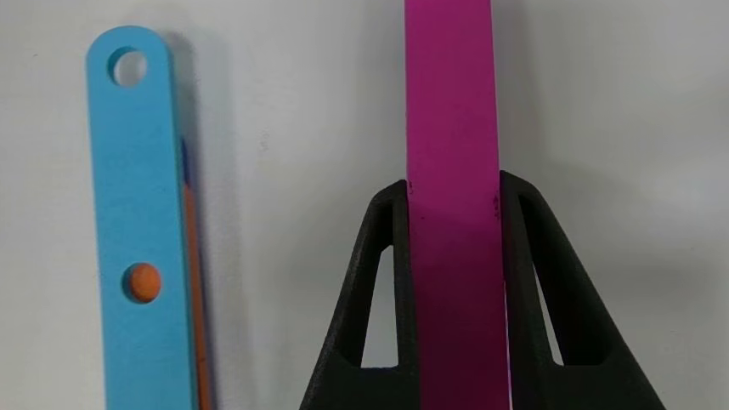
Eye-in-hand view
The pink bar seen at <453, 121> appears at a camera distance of 12.2 centimetres.
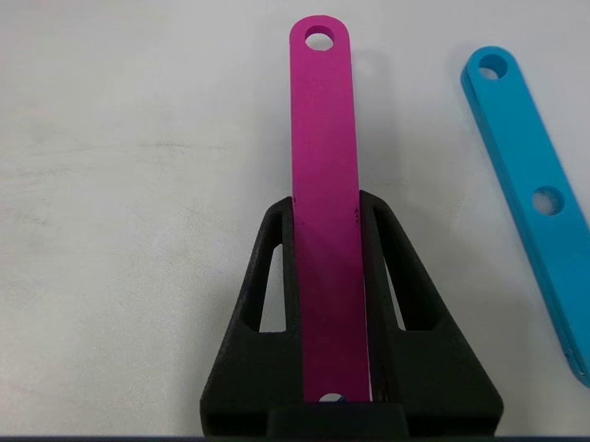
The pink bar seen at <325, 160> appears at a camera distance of 12.4 centimetres.
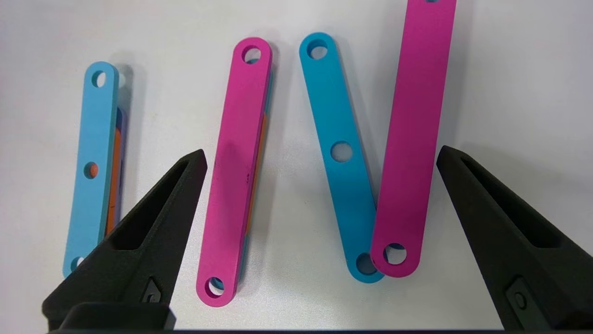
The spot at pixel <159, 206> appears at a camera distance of 9.6 centimetres.
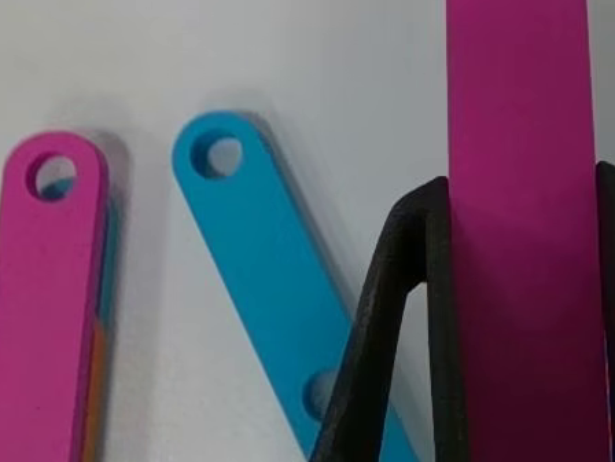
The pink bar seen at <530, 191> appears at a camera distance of 12.2 centimetres.
